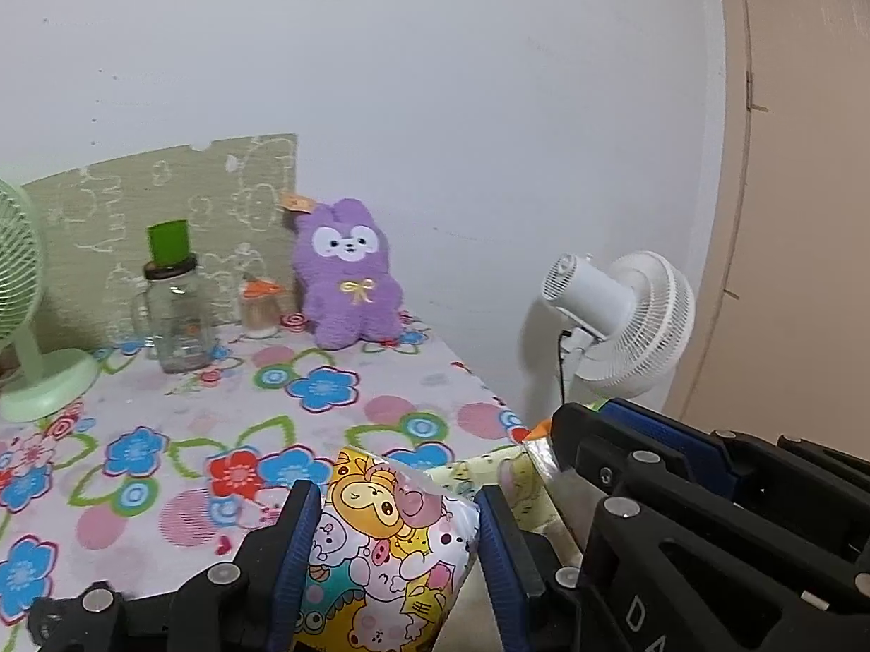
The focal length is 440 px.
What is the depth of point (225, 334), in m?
0.613
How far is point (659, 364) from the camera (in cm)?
62.1
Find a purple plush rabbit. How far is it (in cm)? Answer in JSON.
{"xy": [352, 296], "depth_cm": 55.5}
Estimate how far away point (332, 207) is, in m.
0.609
